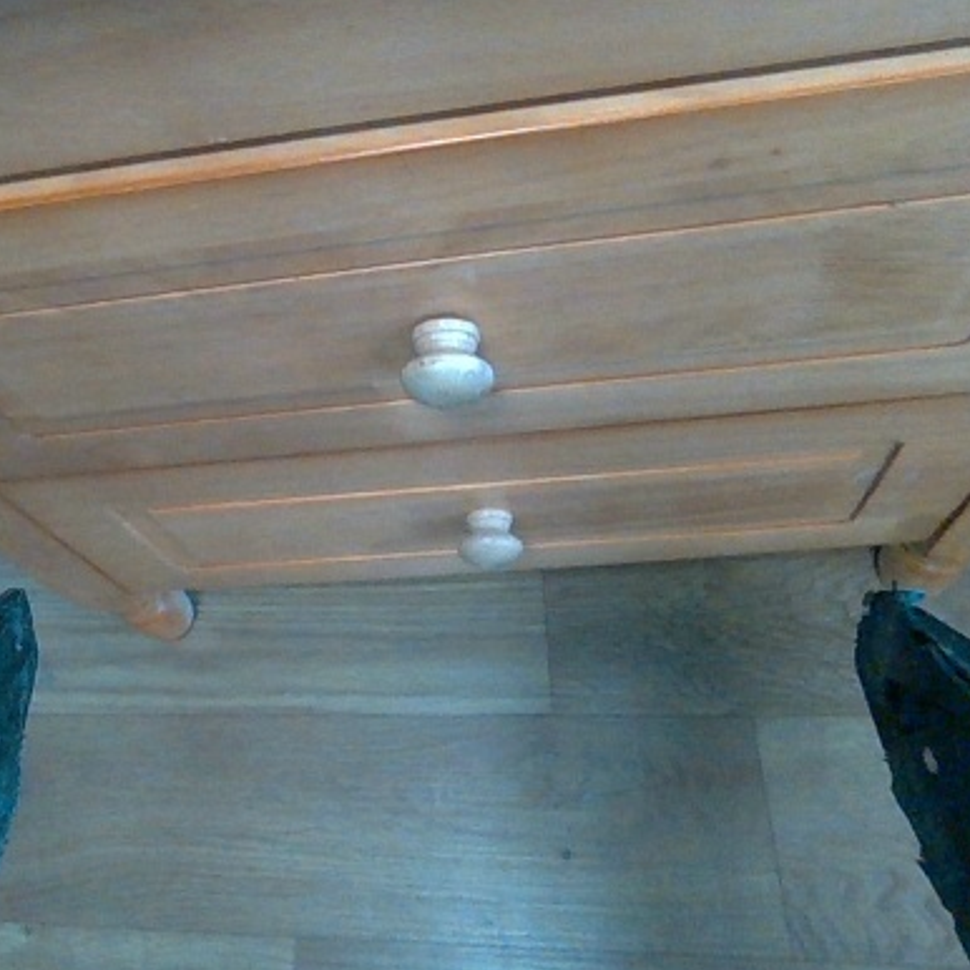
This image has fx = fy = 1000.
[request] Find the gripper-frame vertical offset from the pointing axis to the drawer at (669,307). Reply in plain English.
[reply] For the arm to point straight at the drawer at (669,307), its up/down shift in the gripper's own frame is 1.6 inches down.
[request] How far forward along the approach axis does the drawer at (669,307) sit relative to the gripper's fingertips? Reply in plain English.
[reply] Along the tool axis, the drawer at (669,307) sits beyond the tool tip by 6.3 inches.
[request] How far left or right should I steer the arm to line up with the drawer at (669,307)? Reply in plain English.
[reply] The lateral shift required before the jaws line up with the drawer at (669,307) is 3.0 inches to the right.
